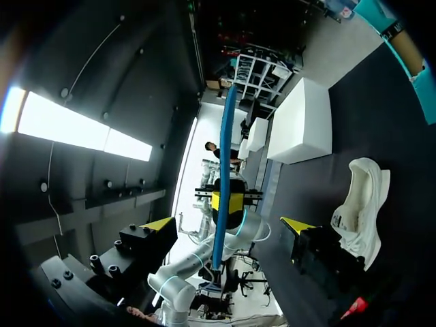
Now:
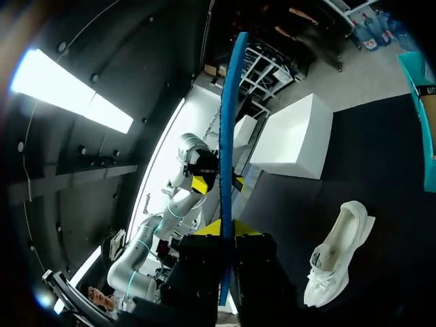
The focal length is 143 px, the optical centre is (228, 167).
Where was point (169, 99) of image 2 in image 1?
[182, 121]
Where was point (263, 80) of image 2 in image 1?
[265, 81]
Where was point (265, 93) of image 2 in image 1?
[271, 93]
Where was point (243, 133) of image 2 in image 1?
[258, 136]
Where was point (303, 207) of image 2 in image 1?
[323, 184]
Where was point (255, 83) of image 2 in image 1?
[259, 86]
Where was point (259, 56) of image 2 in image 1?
[254, 59]
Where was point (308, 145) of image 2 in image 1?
[311, 124]
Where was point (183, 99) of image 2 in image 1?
[195, 118]
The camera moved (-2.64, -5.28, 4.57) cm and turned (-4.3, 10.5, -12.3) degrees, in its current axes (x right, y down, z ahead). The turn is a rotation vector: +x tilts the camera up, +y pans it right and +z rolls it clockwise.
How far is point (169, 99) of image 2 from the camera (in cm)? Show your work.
Match in image 1: (182, 121)
Lens distortion: too large to triangulate
Depth ≈ 435.7 cm
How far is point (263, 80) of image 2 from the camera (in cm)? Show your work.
Match in image 1: (265, 81)
Lens distortion: too large to triangulate
Depth ≈ 364.5 cm
